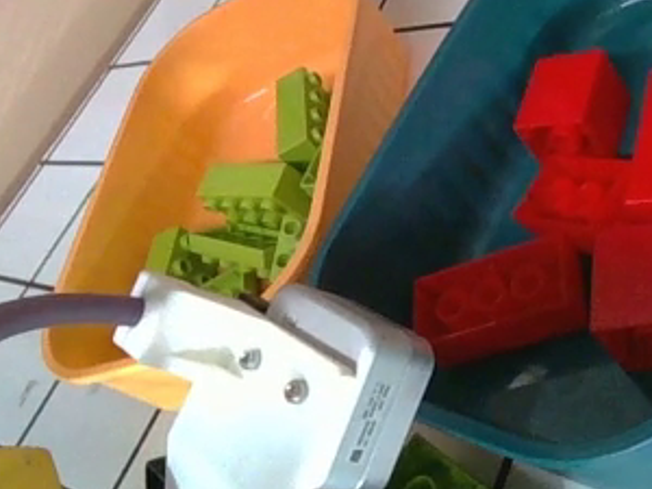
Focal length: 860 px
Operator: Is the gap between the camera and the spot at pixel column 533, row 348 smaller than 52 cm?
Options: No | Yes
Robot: Yes
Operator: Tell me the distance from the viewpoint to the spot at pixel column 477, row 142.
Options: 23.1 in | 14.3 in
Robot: 14.3 in
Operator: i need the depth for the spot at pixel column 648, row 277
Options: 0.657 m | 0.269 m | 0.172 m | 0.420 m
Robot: 0.269 m
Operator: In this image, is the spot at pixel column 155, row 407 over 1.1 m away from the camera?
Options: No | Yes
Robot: No
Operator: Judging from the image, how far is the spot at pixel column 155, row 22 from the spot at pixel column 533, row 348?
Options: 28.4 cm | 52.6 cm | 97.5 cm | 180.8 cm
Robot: 52.6 cm
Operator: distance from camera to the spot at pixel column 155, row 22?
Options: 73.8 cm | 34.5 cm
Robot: 73.8 cm
